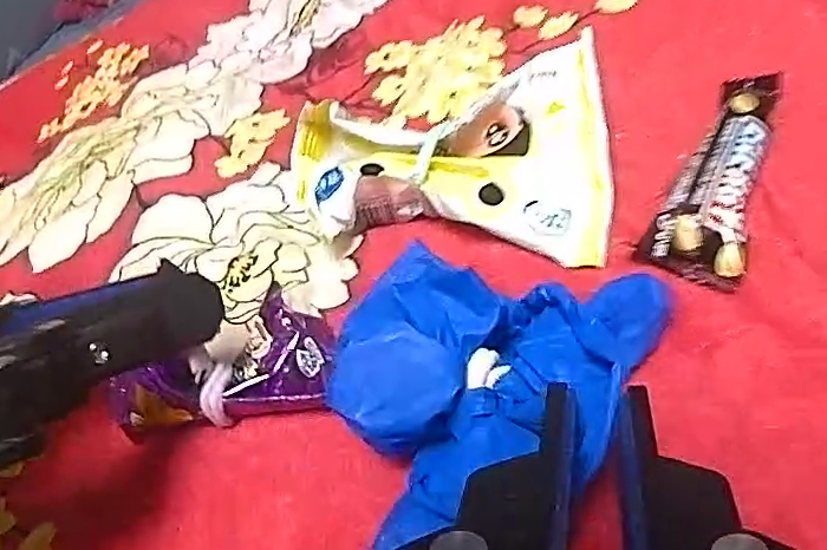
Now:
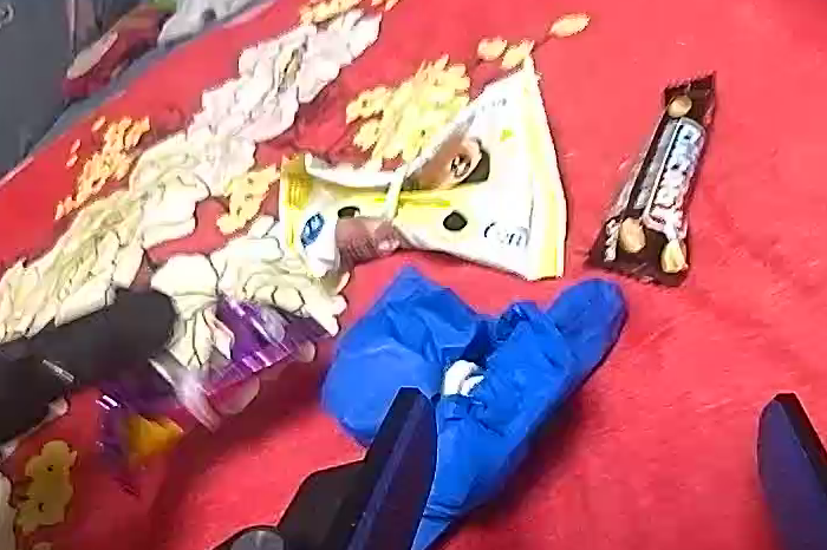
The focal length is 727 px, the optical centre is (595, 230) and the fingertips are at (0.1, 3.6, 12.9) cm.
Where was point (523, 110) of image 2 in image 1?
[576, 84]
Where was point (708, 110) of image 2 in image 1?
[773, 110]
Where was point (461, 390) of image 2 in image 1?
[486, 381]
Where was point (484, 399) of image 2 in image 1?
[516, 393]
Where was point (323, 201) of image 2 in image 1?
[342, 155]
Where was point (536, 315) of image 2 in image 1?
[573, 306]
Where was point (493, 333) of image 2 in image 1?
[511, 319]
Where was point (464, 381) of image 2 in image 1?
[489, 372]
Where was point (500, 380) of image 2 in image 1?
[535, 374]
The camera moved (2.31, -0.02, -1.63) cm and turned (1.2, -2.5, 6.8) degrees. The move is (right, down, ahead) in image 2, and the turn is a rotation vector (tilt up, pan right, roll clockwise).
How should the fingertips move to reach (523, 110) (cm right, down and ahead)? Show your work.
Same point in image 1: (576, 84)
Lens distortion: small
Corrected for the turn = (576, 84) rotated by (-1.2, 2.5, -6.8) degrees = (591, 101)
Shift in x = 591 - 523 = 68 px
Pixels from centre = 591 - 595 = -4 px
Depth = (focal length * move right - pixels from centre * move ahead) / shift = (727 * 2.31 - (-4) * (-1.63)) / 68 = (1679.37 - 6.52) / 68 = 1672.85 / 68 = 24.6 cm
Right of the camera = (x - centre x) * depth / focal length = (523 - 595) * 24.6 / 727 = -2.4 cm
Down from the camera = (y - centre y) * depth / focal length = (110 - 230) * 24.6 / 727 = -4.1 cm
From the fingertips = (right, down, depth) - fingertips = (-2.4, -4.1, 24.6) - (0.1, 3.6, 12.9) = (-2.5, -7.7, 11.7) cm
If I closed now, would that point be between the fingertips? no
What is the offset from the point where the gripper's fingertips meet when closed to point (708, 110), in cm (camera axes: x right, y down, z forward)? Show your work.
Same point in image 1: (773, 110)
Lens distortion: small
Corrected for the turn = (773, 110) rotated by (-1.2, 2.5, -6.8) degrees = (791, 102)
Shift in x = 791 - 708 = 83 px
Pixels from centre = 791 - 595 = 196 px
Depth = (focal length * move right - pixels from centre * move ahead) / shift = (727 * 2.31 - 196 * (-1.63)) / 83 = (1679.37 - (-319.48)) / 83 = 1998.85 / 83 = 24.1 cm
Right of the camera = (x - centre x) * depth / focal length = (708 - 595) * 24.1 / 727 = 3.7 cm
Down from the camera = (y - centre y) * depth / focal length = (110 - 230) * 24.1 / 727 = -4.0 cm
From the fingertips = (right, down, depth) - fingertips = (3.7, -4.0, 24.1) - (0.1, 3.6, 12.9) = (3.6, -7.6, 11.2) cm
If I closed now, would that point be between the fingertips? no
